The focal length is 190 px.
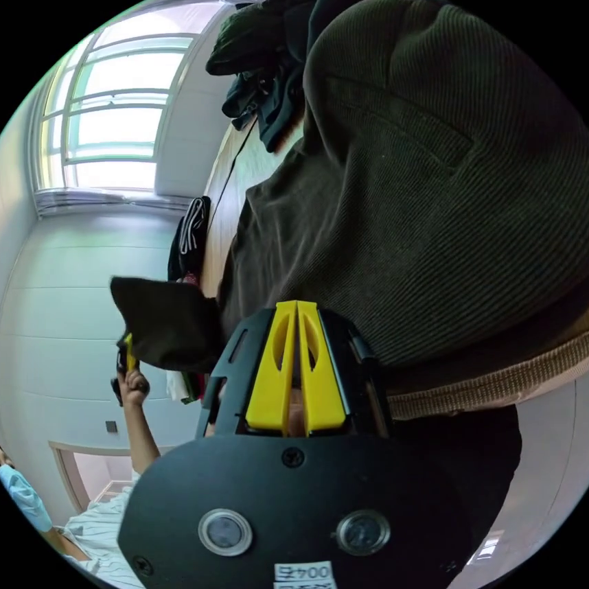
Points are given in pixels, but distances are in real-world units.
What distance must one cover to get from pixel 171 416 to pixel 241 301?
6.746 ft

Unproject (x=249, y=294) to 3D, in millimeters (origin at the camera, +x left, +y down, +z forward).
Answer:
(82, 0, 344)

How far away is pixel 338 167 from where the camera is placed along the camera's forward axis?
188 mm

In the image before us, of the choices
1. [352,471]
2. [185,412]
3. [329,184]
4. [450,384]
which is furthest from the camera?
[185,412]

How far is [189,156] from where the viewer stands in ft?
6.214

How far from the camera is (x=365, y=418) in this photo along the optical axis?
56 mm

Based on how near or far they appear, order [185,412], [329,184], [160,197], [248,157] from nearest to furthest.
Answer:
[329,184] → [248,157] → [185,412] → [160,197]

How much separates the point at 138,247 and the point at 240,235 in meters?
2.745

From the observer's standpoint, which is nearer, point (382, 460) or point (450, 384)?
point (382, 460)

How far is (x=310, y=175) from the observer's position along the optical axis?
0.753 feet

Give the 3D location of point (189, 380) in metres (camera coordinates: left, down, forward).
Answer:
(0.613, 0.480, 0.937)

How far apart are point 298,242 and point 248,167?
44.4 cm

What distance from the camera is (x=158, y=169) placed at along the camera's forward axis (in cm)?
190.4

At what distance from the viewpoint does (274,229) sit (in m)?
0.284

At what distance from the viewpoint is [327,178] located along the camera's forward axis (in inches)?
8.01

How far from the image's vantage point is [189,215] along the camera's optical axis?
105.2 cm

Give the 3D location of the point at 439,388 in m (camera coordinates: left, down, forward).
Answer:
(-0.095, 0.059, 0.094)

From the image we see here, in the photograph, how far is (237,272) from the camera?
1.315 ft

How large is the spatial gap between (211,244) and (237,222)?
443 millimetres

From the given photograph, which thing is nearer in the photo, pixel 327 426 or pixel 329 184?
pixel 327 426

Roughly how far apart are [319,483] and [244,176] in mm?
669

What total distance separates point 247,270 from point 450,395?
352mm

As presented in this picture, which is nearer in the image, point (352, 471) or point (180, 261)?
point (352, 471)
